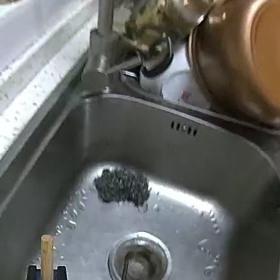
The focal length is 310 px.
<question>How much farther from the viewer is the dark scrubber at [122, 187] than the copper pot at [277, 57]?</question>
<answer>0.176 meters</answer>
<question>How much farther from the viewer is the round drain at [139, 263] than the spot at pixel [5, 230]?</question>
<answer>0.189 meters</answer>
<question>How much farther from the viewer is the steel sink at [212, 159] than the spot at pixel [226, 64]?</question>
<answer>0.116 meters</answer>
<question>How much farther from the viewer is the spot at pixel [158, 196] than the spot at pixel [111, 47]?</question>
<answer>0.122 meters</answer>
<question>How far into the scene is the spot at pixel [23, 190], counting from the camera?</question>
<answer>0.375 meters</answer>
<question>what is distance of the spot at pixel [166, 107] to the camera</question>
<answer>0.524 meters</answer>
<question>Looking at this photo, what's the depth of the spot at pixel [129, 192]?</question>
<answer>0.581 meters</answer>
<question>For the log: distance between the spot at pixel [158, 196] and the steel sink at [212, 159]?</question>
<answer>0.133 meters</answer>
